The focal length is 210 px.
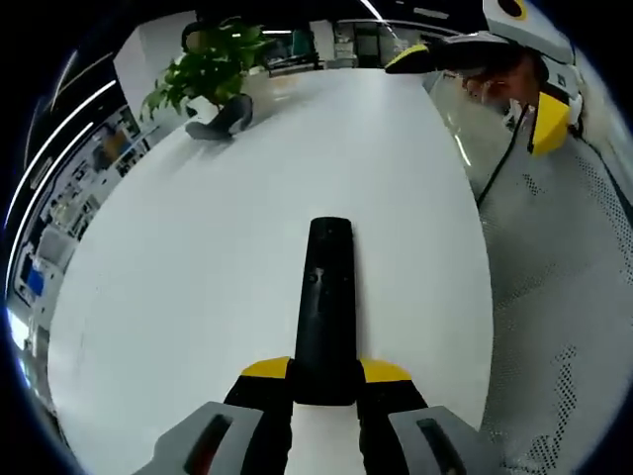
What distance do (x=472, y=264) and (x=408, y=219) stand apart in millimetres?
76

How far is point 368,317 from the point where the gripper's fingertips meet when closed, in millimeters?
41

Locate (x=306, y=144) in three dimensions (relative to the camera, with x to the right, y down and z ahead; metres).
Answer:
(-0.035, -0.174, 0.301)

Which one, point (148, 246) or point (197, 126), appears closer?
point (148, 246)

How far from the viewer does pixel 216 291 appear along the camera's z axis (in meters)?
0.18

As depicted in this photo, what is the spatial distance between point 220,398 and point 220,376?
0.76 inches

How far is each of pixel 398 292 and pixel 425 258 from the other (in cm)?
4.2

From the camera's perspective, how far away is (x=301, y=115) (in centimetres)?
39.3

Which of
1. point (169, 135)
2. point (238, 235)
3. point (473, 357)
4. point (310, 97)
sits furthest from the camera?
point (169, 135)

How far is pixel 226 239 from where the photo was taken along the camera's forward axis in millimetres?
209

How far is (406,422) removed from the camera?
0.05 metres

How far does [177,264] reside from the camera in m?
0.20

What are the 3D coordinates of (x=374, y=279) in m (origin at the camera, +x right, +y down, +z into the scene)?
(0.037, 0.020, 0.164)

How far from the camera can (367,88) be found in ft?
1.68

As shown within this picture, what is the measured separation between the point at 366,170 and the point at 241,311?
0.689 feet

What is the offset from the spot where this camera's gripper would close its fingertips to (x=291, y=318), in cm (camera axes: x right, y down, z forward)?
(-2.6, -0.1, 3.1)

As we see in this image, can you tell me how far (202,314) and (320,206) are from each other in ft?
0.53

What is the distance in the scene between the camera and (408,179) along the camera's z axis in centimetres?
22.6

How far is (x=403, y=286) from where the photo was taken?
0.515 ft

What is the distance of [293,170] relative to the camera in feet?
0.86

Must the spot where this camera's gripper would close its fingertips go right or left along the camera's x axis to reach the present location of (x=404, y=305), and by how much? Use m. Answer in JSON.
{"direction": "right", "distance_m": 0.061}

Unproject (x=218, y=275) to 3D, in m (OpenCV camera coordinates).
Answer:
(-0.108, 0.021, 0.185)

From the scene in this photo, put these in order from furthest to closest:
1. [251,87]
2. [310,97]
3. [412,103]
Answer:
[310,97] > [412,103] > [251,87]

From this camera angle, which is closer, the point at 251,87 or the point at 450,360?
the point at 450,360

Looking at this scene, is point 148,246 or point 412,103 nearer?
point 148,246

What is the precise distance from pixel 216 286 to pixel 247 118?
40.6 cm

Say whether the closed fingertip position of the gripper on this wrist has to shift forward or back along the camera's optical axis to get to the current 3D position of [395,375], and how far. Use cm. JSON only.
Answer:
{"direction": "back", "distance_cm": 4.7}
